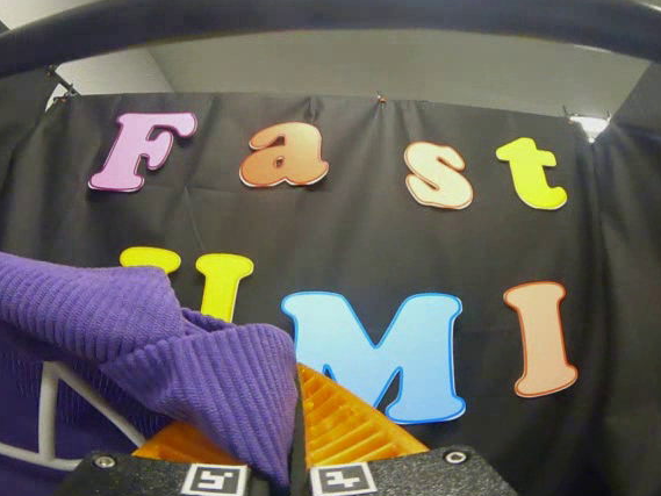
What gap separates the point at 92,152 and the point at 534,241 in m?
1.192

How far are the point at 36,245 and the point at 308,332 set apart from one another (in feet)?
2.301

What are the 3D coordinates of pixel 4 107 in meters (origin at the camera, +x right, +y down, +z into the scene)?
(-1.026, -0.463, 0.753)

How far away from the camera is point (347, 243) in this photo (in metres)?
0.792

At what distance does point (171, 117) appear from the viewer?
3.109 feet

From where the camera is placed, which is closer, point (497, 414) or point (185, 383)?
point (185, 383)

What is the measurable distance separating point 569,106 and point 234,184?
9.497 feet

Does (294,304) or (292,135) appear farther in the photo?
(292,135)

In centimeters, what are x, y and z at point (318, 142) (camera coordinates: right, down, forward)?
(-2.7, -31.9, 95.7)

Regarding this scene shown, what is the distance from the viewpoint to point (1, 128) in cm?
76.4

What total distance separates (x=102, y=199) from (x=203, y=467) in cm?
91.9

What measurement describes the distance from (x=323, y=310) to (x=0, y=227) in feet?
2.771

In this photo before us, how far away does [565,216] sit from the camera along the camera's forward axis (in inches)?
32.51

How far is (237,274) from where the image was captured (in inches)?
29.16

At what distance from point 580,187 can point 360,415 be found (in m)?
1.066

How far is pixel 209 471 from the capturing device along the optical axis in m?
0.075

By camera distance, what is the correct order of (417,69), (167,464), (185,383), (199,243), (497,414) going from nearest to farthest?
(167,464)
(185,383)
(497,414)
(199,243)
(417,69)

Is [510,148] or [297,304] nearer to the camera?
[297,304]

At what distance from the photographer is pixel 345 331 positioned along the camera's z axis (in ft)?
2.229

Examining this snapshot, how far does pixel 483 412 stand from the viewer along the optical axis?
592mm

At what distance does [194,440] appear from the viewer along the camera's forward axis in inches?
3.80

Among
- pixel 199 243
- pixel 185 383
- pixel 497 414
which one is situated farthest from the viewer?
pixel 199 243

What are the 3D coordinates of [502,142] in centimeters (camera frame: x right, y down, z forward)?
(51.8, -32.7, 97.5)
